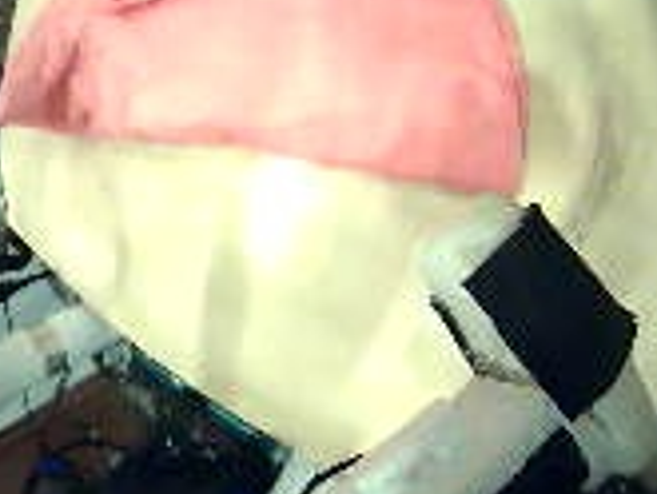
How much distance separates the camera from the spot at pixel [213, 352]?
33.9 cm from the camera.
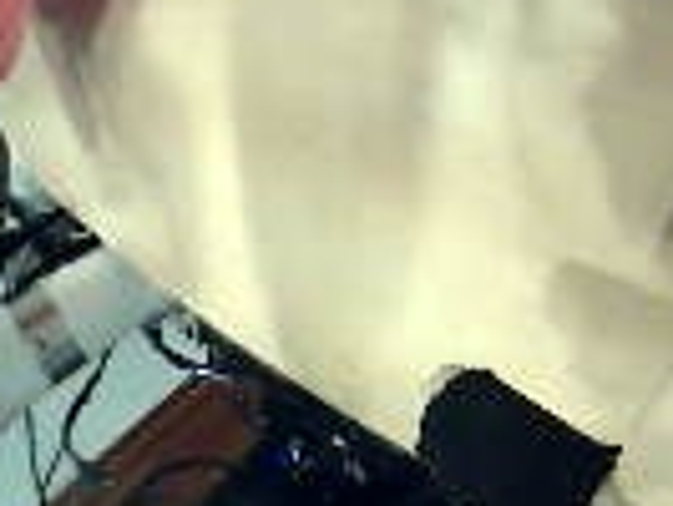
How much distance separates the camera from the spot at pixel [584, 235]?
9.2 cm from the camera.
